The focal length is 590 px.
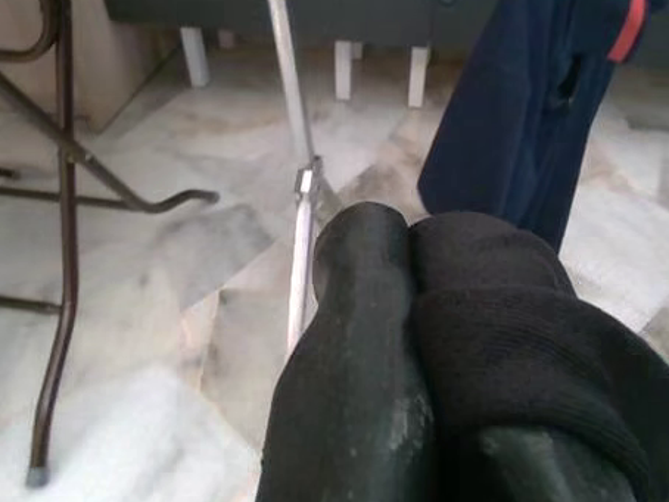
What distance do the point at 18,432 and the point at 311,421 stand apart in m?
0.989

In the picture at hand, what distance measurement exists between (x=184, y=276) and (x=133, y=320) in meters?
0.124

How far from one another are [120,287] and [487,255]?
110.4 cm

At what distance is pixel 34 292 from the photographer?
110.8cm

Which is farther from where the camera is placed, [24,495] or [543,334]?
[24,495]

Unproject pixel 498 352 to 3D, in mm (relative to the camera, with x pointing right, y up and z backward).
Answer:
(18, -11, -66)

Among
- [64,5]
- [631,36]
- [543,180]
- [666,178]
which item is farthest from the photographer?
[666,178]

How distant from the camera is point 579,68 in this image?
0.519 m

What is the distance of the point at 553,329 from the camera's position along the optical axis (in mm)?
66

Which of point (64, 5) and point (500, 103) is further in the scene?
point (64, 5)

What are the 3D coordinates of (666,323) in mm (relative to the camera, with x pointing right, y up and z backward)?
(591, -129, -1028)

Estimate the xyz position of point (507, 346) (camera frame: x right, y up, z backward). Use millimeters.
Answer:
(19, -11, -66)

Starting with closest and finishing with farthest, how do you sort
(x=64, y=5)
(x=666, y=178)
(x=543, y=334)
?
(x=543, y=334) < (x=64, y=5) < (x=666, y=178)

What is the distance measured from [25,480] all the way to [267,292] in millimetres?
455

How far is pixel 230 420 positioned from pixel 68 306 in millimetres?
287

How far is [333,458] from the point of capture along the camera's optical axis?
2.86 inches

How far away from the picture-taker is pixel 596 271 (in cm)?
112.0

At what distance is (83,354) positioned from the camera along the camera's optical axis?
1.009 meters

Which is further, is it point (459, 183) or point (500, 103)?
point (459, 183)

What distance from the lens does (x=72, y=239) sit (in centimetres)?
85.3

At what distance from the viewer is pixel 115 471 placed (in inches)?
34.15

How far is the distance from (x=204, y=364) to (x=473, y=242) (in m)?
0.944

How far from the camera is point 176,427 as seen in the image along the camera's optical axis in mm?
912
